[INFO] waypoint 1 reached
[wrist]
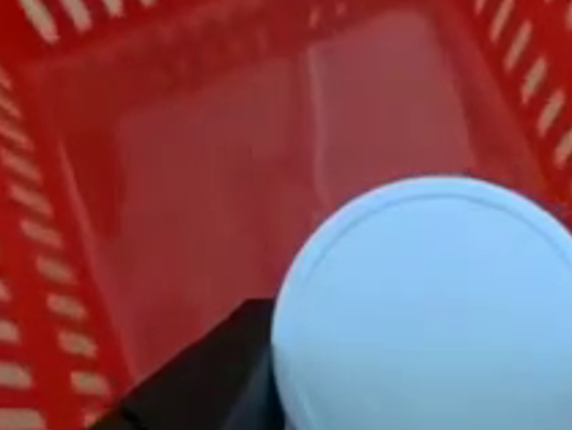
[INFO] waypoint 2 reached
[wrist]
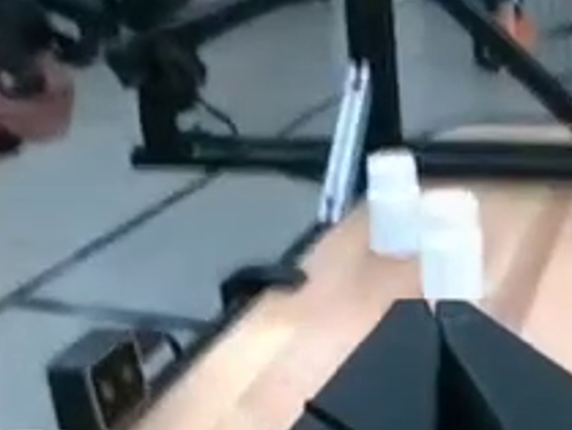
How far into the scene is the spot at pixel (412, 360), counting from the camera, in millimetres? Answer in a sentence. The spot at pixel (412, 360) sits 87 millimetres from the camera.
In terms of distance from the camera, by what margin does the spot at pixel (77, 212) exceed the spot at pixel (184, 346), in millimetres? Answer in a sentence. The spot at pixel (77, 212) is farther from the camera than the spot at pixel (184, 346) by 2854 millimetres.
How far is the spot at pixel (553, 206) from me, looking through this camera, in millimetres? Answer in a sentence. The distance between the lens and the spot at pixel (553, 206) is 722 millimetres.
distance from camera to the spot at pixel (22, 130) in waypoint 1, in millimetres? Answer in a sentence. The photo places the spot at pixel (22, 130) in waypoint 1 at a depth of 171 millimetres.
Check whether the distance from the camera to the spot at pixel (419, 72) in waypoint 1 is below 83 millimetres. No.
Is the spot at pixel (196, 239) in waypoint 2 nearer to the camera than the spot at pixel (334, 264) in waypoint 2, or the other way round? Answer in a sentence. Comparing how far the spot at pixel (334, 264) in waypoint 2 and the spot at pixel (196, 239) in waypoint 2 are from the camera, the nearer is the spot at pixel (334, 264) in waypoint 2.
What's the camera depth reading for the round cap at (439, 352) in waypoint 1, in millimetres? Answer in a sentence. The photo places the round cap at (439, 352) in waypoint 1 at a depth of 88 millimetres.
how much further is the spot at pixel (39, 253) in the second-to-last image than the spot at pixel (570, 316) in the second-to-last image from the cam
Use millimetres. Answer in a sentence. How much farther the spot at pixel (39, 253) in the second-to-last image is than the spot at pixel (570, 316) in the second-to-last image from the camera: 64 millimetres.
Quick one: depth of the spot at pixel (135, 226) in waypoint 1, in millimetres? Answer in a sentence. The photo places the spot at pixel (135, 226) in waypoint 1 at a depth of 171 millimetres.
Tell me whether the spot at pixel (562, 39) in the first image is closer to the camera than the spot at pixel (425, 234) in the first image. No.
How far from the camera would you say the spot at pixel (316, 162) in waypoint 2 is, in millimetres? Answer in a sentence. From where the picture was taken, the spot at pixel (316, 162) in waypoint 2 is about 901 millimetres away.
